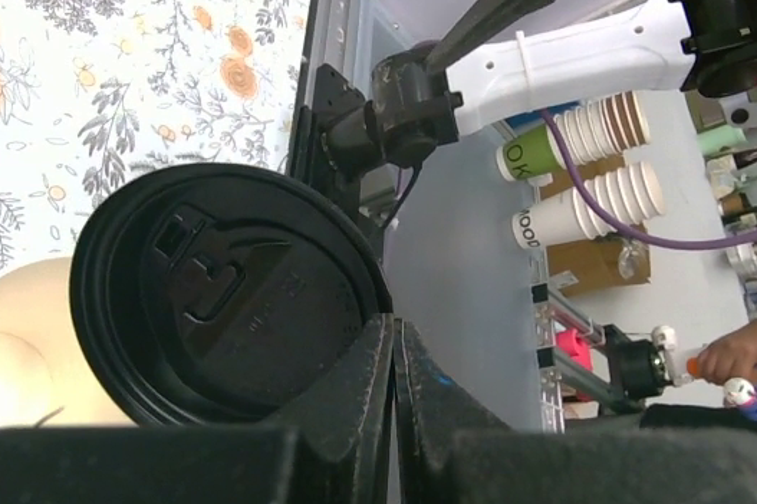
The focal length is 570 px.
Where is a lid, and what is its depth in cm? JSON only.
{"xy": [226, 283], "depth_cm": 16.1}
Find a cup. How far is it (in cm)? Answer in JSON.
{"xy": [22, 371], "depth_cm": 29.8}
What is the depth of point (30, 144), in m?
0.335
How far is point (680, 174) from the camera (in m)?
2.405
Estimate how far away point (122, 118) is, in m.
0.391
